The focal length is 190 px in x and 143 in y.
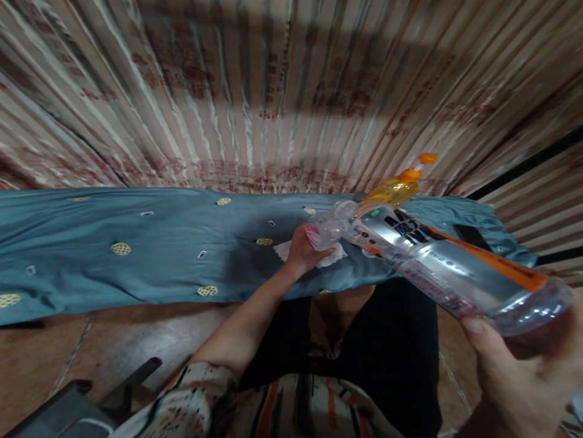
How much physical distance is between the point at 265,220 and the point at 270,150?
659 mm

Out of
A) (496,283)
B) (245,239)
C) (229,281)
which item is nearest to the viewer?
(496,283)

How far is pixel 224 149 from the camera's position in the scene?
3.183 feet

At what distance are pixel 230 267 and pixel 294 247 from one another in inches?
6.13

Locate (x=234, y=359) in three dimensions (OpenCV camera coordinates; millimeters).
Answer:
(-72, 236, 242)

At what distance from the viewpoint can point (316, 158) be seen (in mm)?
1036

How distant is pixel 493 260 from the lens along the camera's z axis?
0.160 m

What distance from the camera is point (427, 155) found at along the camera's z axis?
351mm

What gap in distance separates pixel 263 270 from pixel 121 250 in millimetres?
299

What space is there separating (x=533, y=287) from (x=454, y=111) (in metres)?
1.105

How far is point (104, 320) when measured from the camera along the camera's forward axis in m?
0.689

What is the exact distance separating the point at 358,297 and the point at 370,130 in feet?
3.221

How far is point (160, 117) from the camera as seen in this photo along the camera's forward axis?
2.645ft

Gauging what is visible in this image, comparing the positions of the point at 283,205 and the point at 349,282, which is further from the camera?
the point at 283,205

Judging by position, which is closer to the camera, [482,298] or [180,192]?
[482,298]

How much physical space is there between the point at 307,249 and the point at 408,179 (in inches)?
10.93

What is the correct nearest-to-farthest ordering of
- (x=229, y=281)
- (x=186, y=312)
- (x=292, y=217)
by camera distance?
(x=229, y=281) → (x=292, y=217) → (x=186, y=312)

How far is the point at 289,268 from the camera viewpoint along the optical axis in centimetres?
35.0

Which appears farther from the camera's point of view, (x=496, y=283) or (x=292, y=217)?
(x=292, y=217)

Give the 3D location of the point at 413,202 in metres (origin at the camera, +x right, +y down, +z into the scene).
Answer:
(0.402, -0.070, 0.629)

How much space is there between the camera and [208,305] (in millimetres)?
776

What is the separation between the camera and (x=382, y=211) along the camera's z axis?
226 millimetres

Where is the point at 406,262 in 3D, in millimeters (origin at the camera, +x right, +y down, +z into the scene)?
(118, 59, 193)
